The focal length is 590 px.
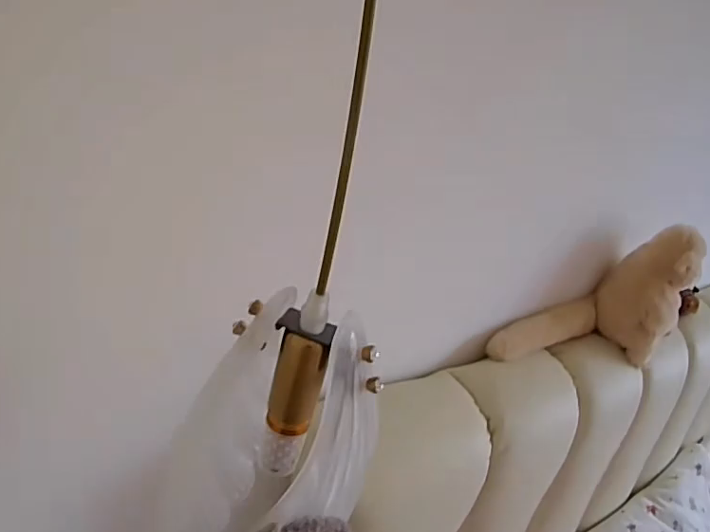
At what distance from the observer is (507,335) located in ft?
2.611

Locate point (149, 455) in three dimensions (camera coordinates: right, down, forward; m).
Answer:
(-0.238, 0.229, 0.644)

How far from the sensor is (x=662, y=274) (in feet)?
2.567

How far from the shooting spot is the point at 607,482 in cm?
95.4

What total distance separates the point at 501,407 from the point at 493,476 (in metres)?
0.092

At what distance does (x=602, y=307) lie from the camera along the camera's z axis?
0.844 m

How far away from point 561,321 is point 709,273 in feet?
2.108

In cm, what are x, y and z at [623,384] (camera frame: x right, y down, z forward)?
(43.7, 17.5, 84.7)

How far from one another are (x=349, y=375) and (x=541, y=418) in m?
0.532

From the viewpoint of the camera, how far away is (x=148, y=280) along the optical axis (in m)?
0.555

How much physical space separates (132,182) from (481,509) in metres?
0.619

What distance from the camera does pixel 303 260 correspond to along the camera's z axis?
63.4cm

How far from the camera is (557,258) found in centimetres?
82.7

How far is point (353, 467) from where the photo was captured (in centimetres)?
33.1

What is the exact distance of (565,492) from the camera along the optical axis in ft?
2.842

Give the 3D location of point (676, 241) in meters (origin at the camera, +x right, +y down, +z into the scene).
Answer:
(0.489, -0.040, 0.781)
